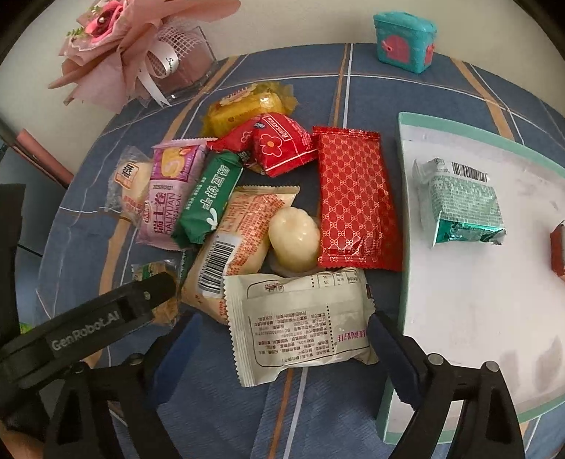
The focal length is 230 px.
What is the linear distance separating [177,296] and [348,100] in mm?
249

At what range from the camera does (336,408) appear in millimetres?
105

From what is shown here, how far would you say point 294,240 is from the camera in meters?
0.13

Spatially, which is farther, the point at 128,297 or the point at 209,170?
the point at 209,170

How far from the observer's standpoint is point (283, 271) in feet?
0.48

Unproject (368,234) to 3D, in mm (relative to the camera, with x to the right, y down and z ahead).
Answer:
(55, 2, 138)

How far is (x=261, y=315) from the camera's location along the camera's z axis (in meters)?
0.11

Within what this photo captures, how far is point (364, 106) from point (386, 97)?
0.112 ft

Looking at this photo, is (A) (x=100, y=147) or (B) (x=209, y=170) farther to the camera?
(A) (x=100, y=147)

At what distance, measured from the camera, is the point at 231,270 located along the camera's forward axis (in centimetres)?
12.7

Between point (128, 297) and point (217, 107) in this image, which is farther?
point (217, 107)

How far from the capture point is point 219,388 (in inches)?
4.98

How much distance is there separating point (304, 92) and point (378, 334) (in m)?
0.26

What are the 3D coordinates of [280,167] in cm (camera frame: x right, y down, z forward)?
(-0.2, -4.3, 15.3)

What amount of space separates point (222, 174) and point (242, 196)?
0.02 meters

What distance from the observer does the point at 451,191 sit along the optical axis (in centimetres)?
11.5

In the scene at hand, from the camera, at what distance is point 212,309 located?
12.3cm

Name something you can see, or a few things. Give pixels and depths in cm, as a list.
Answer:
- pale jelly cup (294,240): 12.8 cm
- red patterned sachet (356,203): 14.8 cm
- white tray (463,321): 10.4 cm
- white printed packet (301,321): 10.4 cm
- teal-green packet (463,207): 11.0 cm
- green bar (209,199): 14.6 cm
